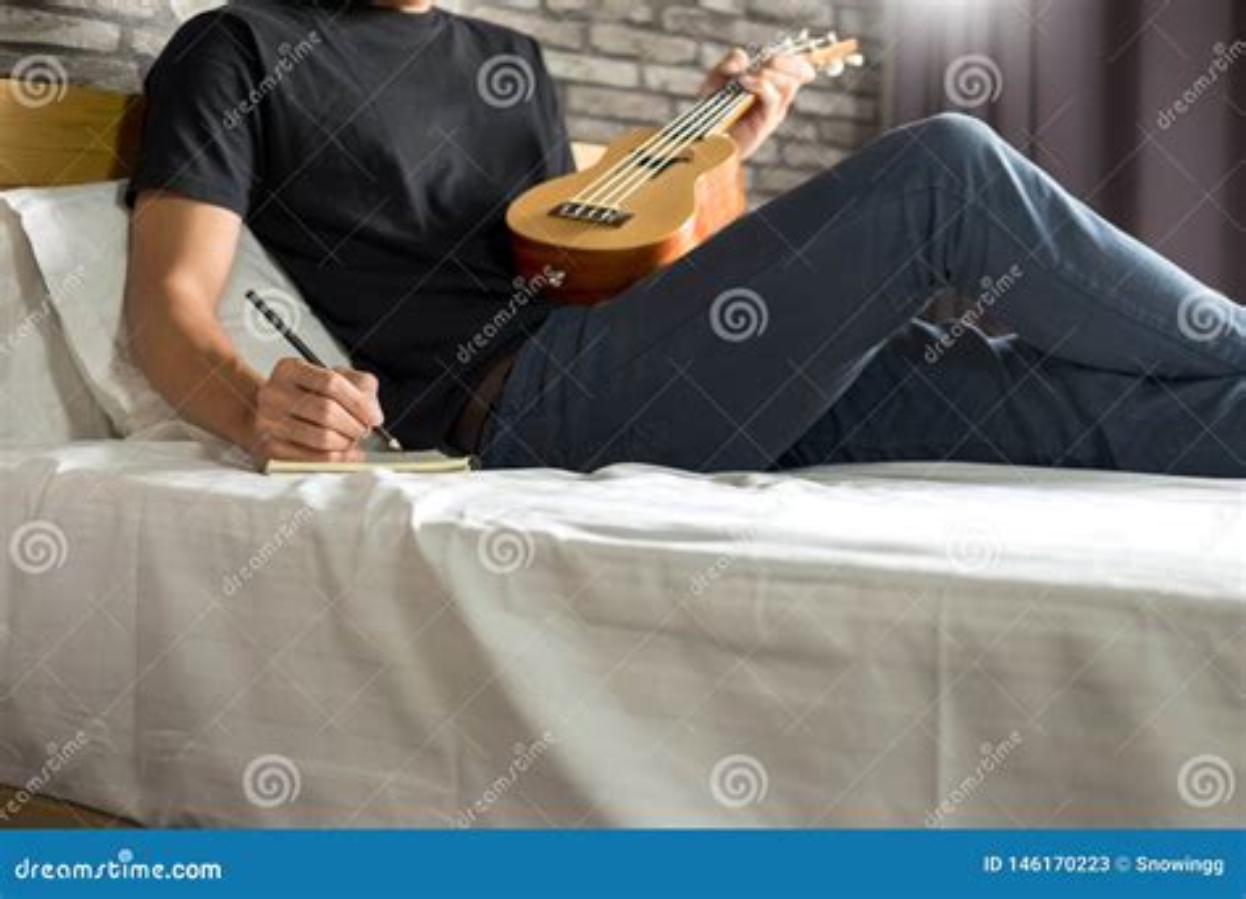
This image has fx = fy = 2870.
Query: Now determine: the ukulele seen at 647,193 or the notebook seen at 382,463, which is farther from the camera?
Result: the ukulele
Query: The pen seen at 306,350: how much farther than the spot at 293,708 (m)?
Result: ~0.36 meters
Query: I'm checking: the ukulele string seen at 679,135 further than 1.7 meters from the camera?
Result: yep
